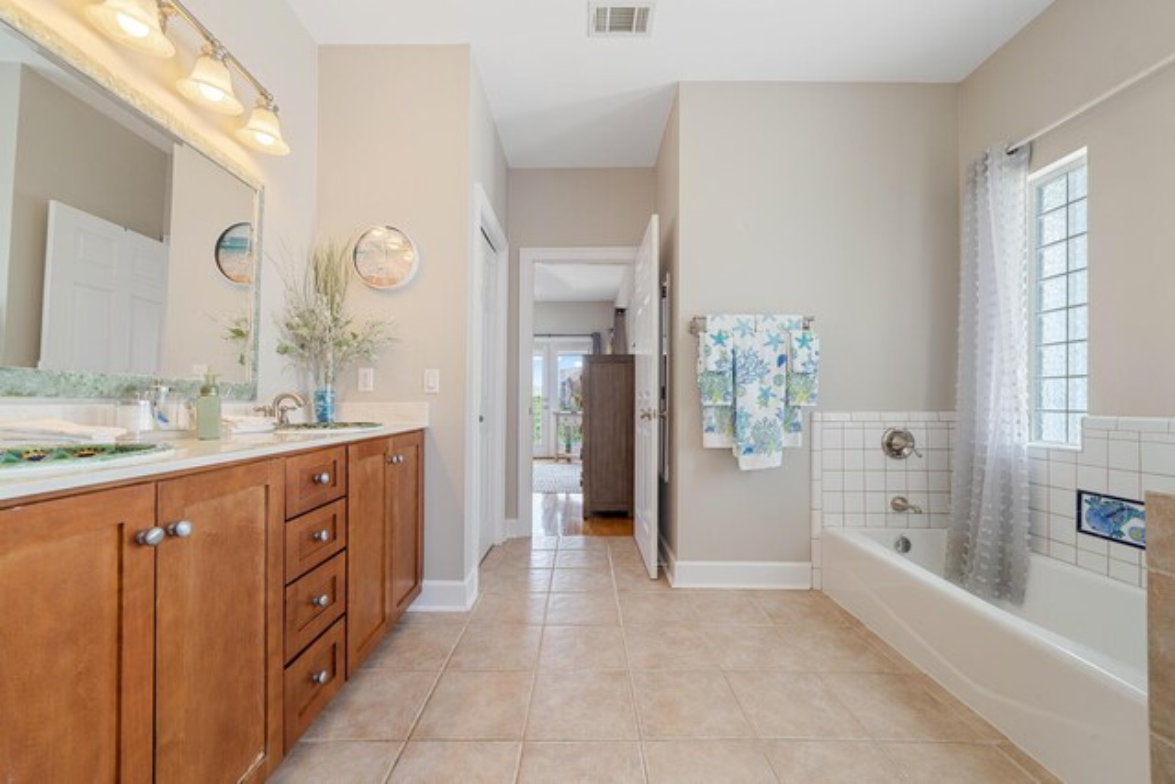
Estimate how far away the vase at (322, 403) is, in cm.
209.2
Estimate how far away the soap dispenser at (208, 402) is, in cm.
138.8
